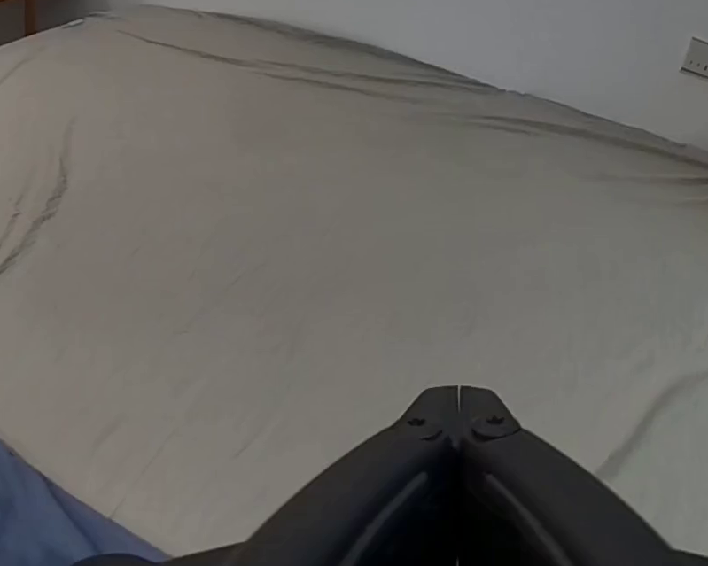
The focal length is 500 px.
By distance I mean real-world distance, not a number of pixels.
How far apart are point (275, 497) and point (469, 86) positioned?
1107 millimetres

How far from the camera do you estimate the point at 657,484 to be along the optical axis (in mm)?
396

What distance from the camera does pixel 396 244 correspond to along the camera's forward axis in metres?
0.643

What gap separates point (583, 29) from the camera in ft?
3.519

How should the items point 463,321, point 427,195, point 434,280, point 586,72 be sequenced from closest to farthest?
1. point 463,321
2. point 434,280
3. point 427,195
4. point 586,72

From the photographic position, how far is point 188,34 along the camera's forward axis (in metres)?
1.194

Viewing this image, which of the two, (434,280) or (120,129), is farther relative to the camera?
(120,129)

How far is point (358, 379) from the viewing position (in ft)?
1.560

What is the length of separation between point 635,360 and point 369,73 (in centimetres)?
90.7

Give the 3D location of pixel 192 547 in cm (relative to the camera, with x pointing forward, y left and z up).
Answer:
(33.5, 12.4, -19.5)

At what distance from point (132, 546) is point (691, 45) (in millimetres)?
1465

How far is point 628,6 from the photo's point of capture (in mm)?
996

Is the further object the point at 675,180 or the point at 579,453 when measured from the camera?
the point at 675,180

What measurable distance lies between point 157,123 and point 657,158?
1.095 metres

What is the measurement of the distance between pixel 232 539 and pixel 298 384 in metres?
0.158

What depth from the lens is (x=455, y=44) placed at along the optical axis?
1208mm

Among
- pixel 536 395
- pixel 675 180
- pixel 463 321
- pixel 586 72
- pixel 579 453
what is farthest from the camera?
pixel 586 72

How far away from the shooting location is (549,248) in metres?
0.678

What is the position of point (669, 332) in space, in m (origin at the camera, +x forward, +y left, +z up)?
(0.560, -0.397, -0.080)

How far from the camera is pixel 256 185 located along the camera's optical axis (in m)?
0.702

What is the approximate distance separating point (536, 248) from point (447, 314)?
0.208 m

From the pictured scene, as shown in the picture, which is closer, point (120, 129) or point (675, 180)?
point (120, 129)

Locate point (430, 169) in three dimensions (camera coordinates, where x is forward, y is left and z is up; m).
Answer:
(0.814, -0.125, 0.188)
